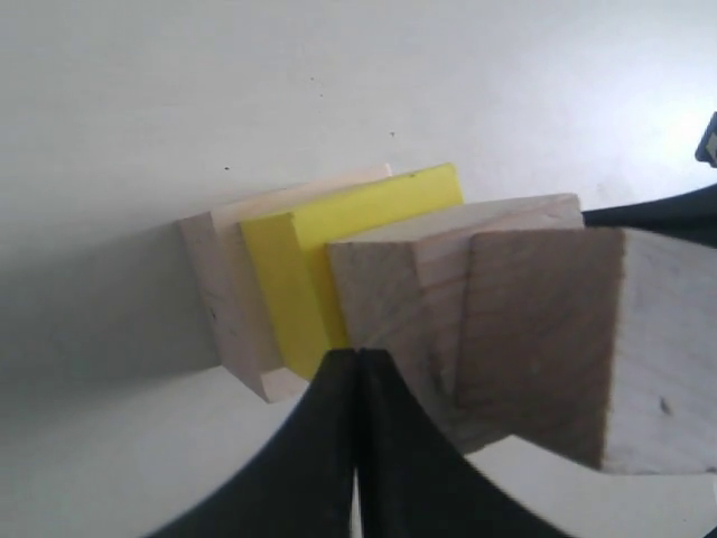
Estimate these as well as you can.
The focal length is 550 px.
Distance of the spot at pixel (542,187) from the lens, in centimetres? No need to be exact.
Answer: 39 cm.
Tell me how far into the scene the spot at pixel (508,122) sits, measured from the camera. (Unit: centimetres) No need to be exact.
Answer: It's 37 cm away.
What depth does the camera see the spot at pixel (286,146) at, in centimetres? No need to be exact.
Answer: Depth: 30 cm.
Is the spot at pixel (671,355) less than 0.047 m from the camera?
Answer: no
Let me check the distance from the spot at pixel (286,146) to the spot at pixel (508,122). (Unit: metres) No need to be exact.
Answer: Around 0.16 m.
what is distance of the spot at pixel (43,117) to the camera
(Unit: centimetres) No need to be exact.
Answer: The depth is 25 cm.
